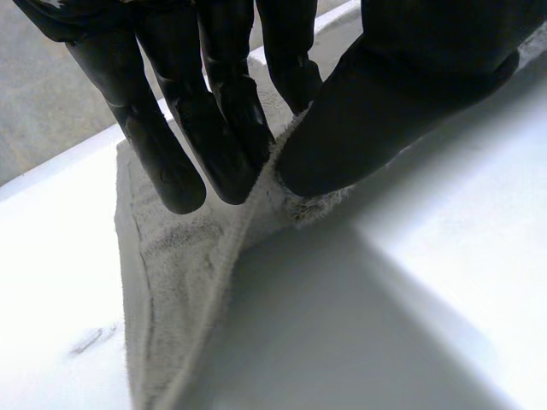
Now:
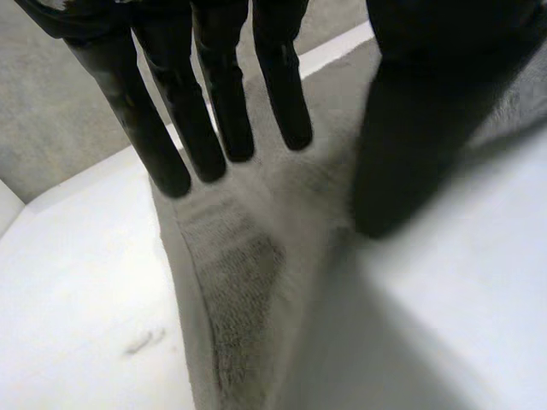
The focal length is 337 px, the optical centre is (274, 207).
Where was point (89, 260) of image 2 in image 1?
[44, 252]
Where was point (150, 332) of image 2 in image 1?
[101, 329]
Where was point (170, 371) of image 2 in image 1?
[116, 372]
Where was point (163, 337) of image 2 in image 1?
[113, 334]
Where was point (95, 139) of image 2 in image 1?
[61, 125]
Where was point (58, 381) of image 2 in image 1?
out of view
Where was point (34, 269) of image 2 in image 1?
out of view
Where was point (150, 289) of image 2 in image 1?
[105, 281]
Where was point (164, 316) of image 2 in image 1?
[116, 310]
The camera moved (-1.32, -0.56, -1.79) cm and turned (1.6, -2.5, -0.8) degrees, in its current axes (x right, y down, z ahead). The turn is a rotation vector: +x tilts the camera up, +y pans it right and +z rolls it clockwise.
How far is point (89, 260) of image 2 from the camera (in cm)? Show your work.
Same point in image 1: (44, 252)
Lens distortion: small
Corrected for the turn = (44, 252) rotated by (-1.6, 2.5, 0.8) degrees = (63, 257)
Disparity in x = 63 - 89 = -26 px
Pixels from centre = 63 - 274 = -211 px
Depth = (focal length · move right - pixels from centre · move ahead) / disparity = (337 · (-1.32) - (-211) · (-1.79)) / (-26) = (-444.84 - 377.69) / (-26) = -822.53 / (-26) = 31.6 cm
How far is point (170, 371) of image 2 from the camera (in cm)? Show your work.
Same point in image 1: (116, 372)
Lens distortion: small
Corrected for the turn = (116, 372) rotated by (-1.6, 2.5, 0.8) degrees = (129, 378)
Disparity in x = 129 - 170 = -41 px
Pixels from centre = 129 - 274 = -145 px
Depth = (focal length · move right - pixels from centre · move ahead) / disparity = (337 · (-1.32) - (-145) · (-1.79)) / (-41) = (-444.84 - 259.55) / (-41) = -704.39 / (-41) = 17.2 cm
